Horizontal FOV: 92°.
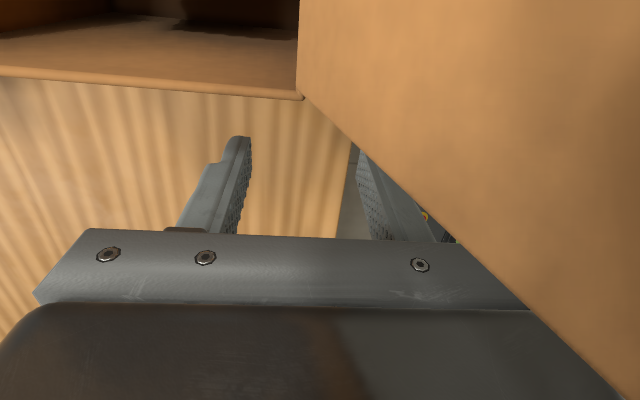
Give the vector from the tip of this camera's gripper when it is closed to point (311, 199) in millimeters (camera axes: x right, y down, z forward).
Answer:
(0, 22, 93)

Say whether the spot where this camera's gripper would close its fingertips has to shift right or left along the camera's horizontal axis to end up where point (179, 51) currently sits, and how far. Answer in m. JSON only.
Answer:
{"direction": "left", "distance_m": 0.043}

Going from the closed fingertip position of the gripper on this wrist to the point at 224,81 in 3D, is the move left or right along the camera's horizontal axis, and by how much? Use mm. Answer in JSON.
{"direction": "left", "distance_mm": 19}

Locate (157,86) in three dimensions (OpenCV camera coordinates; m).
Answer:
(-0.044, -0.031, 0.084)

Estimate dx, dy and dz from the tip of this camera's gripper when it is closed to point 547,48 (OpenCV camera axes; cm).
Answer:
(2.7, 1.0, -13.6)

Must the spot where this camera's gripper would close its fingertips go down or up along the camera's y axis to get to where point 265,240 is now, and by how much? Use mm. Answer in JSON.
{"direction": "down", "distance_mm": 32}

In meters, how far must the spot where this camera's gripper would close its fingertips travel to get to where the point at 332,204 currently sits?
0.102

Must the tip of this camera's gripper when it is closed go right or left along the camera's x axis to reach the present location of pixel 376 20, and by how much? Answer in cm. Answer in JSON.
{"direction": "right", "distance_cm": 1.6}

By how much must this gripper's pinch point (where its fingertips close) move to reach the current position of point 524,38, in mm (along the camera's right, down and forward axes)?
(26, 8, -135)

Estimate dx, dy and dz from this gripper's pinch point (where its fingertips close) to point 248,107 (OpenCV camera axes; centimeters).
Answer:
(-4.1, -4.0, 4.6)

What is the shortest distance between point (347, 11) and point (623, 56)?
0.141 feet

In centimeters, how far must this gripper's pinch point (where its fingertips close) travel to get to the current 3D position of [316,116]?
6.3

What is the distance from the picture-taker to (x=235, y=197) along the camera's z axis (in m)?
0.117

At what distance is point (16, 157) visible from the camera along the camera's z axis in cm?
22.3

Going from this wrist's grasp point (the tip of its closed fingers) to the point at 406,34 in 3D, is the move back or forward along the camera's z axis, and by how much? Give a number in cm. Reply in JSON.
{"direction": "back", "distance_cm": 12.1}

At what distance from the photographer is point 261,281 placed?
66 millimetres

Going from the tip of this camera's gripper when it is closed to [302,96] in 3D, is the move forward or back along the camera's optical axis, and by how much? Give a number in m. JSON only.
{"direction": "back", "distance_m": 0.075}

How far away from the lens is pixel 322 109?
7.0cm
